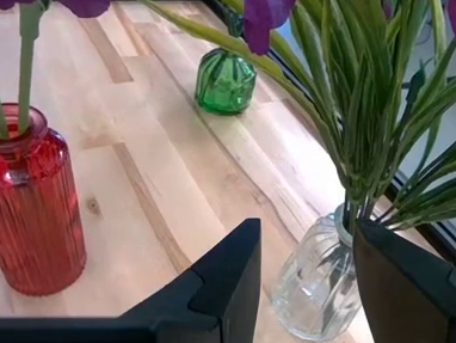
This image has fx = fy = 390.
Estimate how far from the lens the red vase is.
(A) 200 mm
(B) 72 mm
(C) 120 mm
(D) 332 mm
A
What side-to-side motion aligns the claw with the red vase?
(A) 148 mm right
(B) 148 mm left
B
